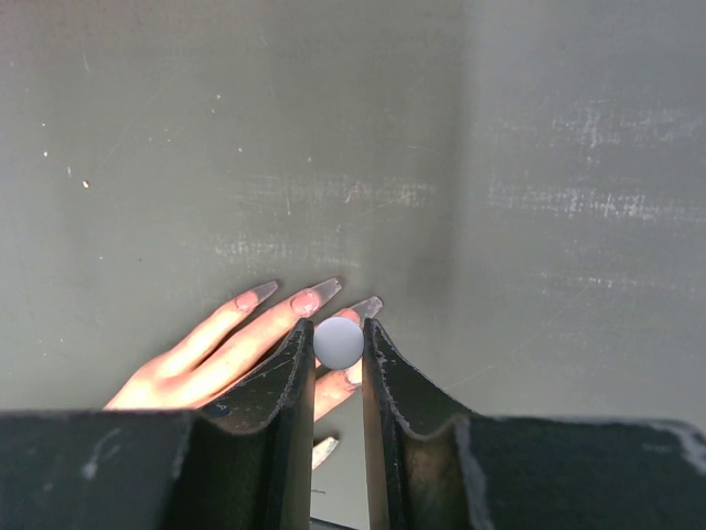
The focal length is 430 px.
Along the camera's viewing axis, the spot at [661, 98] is 0.139 m out.
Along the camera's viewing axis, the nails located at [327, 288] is 0.189 m out.
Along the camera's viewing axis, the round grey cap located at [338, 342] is 0.126 m out.
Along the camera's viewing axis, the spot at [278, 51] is 0.171 m out.
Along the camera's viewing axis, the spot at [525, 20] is 0.144 m out.
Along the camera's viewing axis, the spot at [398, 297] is 0.185 m out.
